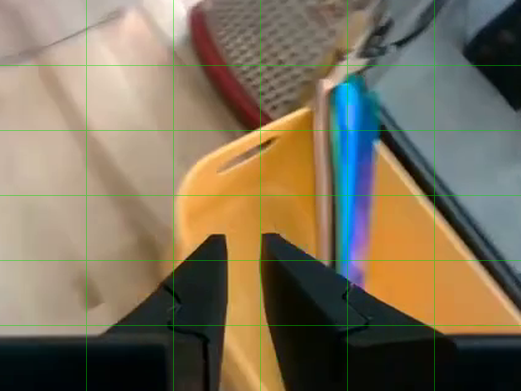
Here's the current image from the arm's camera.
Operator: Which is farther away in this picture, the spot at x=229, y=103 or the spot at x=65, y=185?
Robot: The spot at x=229, y=103
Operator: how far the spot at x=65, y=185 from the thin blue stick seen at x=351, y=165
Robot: Around 16.2 cm
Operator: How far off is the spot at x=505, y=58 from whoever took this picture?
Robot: Around 222.1 cm
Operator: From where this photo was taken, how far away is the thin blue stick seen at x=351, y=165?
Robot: Around 22.3 cm
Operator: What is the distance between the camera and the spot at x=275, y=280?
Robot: Around 8.8 cm
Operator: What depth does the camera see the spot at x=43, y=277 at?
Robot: Around 19.6 cm
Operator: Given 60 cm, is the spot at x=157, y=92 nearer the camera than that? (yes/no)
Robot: Yes
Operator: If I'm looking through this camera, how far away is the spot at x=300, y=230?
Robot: Around 28.8 cm
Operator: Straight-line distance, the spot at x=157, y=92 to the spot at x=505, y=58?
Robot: Around 243.8 cm
